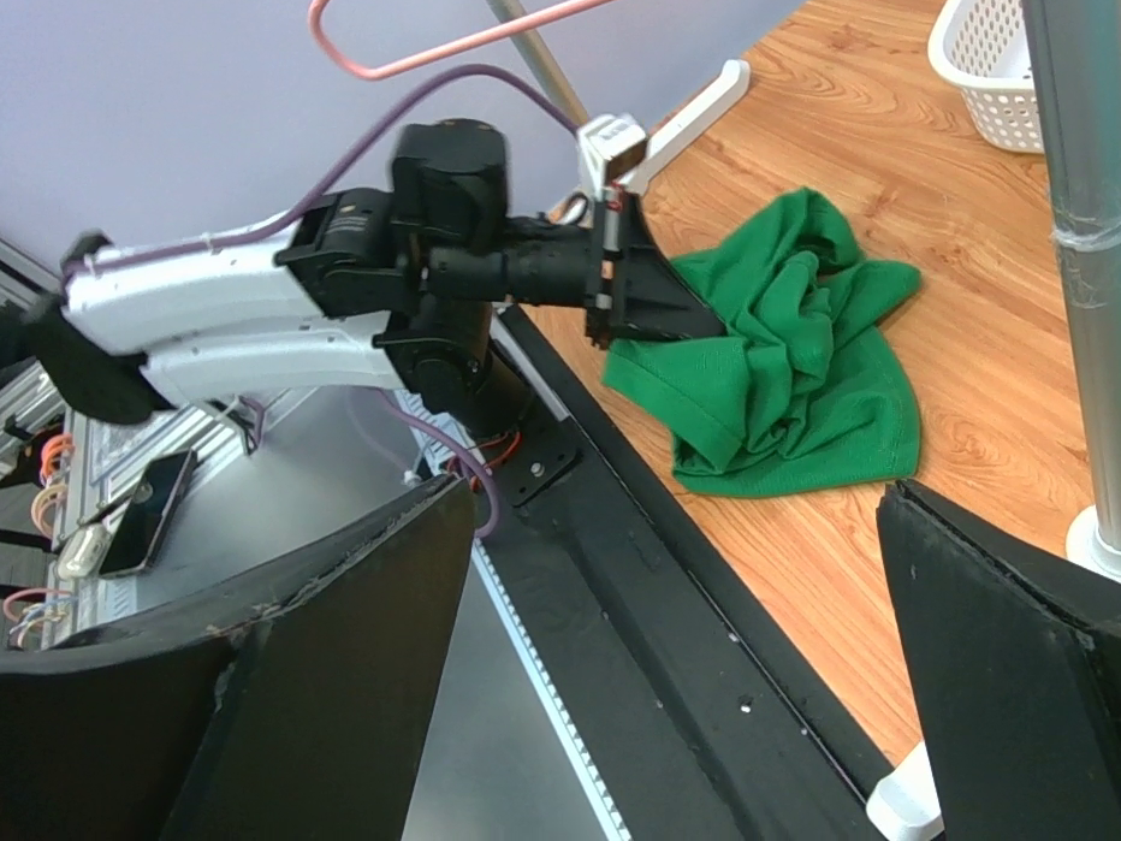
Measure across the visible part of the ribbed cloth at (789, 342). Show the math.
Actual size ~ 19.3 cm
Edges: (614, 342), (887, 342)
Size in pixels = 887 - 614 = 273 px
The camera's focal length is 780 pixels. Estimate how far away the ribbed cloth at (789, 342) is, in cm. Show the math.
Distance from the camera = focal length * actual size / size in pixels = 780 * 19.3 / 273 = 55.1 cm
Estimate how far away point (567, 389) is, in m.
0.686
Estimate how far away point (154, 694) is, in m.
0.061
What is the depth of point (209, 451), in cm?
88.8
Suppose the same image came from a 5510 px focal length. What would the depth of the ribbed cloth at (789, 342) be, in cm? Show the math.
Distance from the camera = focal length * actual size / size in pixels = 5510 * 19.3 / 273 = 389.5 cm
